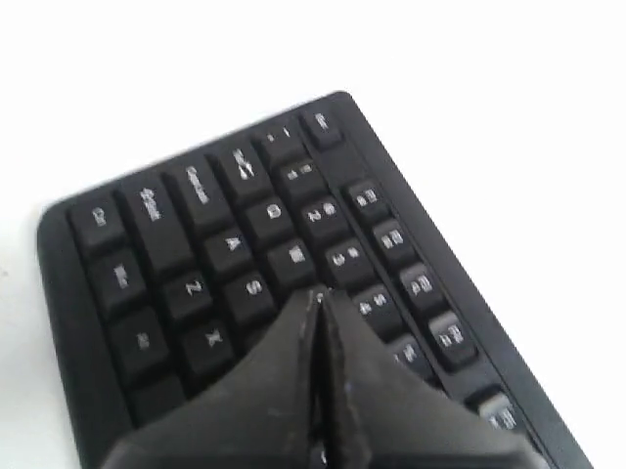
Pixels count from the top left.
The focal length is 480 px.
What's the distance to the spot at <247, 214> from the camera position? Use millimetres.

Its depth is about 182 mm.

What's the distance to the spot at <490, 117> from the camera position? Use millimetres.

Its depth is about 231 mm.

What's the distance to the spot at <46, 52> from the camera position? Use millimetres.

Its depth is about 237 mm.

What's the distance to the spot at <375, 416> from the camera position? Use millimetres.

Its depth is about 62 mm.

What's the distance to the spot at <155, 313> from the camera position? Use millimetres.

Its depth is about 167 mm.

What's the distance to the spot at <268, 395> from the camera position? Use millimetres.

Its depth is about 68 mm.

